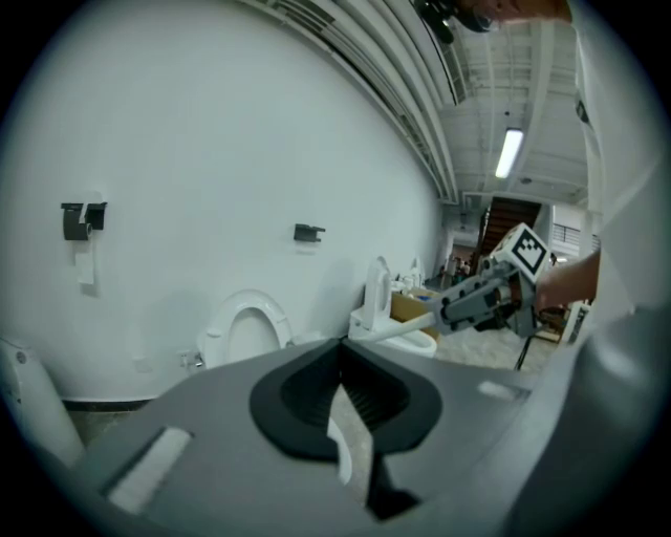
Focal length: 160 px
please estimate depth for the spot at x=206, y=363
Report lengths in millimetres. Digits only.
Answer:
381
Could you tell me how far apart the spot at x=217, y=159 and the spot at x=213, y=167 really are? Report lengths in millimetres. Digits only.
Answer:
43
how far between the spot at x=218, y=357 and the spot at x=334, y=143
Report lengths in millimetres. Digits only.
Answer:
1439
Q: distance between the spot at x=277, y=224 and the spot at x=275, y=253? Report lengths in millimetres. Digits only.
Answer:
166
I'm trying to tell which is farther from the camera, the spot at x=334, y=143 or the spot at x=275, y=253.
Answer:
spot at x=334, y=143
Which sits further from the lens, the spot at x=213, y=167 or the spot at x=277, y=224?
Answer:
spot at x=277, y=224
